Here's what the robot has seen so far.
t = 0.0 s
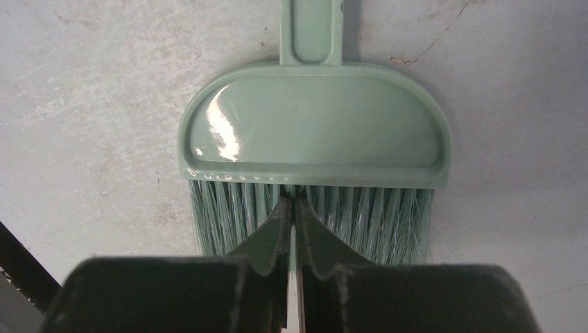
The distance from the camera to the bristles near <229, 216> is 15.4 centimetres.
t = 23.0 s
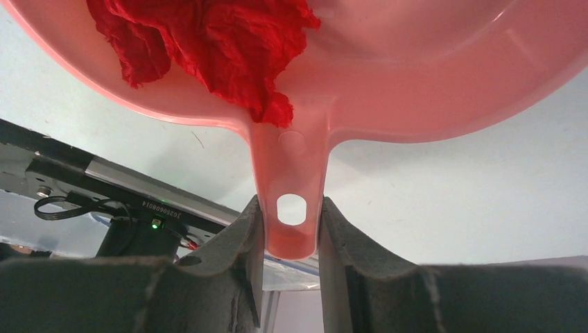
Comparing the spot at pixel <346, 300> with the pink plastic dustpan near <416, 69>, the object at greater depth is the pink plastic dustpan near <416, 69>.
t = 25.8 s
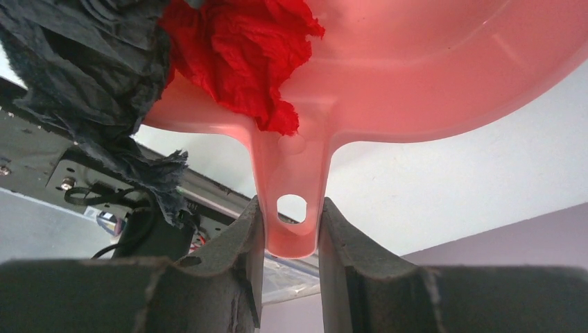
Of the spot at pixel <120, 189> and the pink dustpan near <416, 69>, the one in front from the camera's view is the pink dustpan near <416, 69>.
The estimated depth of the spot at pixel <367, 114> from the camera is 10.6 centimetres.
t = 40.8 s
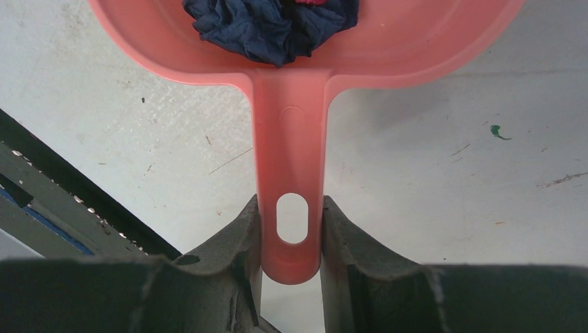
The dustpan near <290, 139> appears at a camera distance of 10.2 centimetres.
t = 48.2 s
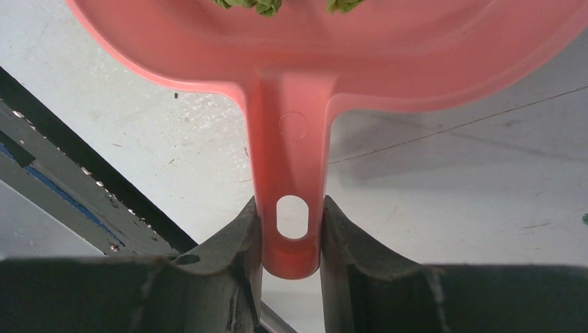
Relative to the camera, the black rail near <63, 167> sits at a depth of 22.9 centimetres.
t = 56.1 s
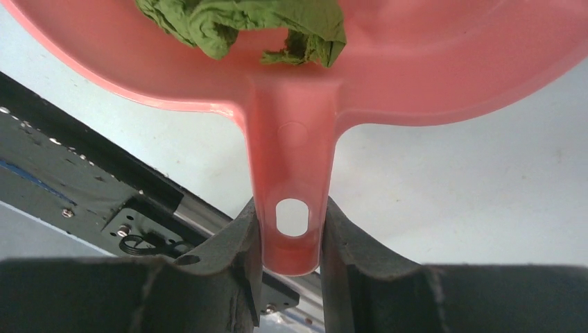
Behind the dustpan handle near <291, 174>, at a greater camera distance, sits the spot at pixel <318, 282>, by 20.8 centimetres.
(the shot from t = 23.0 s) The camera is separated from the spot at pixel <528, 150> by 13.5 centimetres.
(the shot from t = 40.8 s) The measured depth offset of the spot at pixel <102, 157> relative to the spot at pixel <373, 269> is 15.1 centimetres.
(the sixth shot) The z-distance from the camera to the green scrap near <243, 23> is 7.4 centimetres.
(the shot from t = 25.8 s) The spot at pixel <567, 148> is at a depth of 21.6 centimetres.
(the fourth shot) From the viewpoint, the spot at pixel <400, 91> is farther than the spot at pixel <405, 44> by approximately 3.6 centimetres.
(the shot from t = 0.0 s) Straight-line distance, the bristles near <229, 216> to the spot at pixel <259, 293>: 11.5 centimetres.
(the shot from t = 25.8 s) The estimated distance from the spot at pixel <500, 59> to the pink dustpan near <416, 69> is 2.7 centimetres.
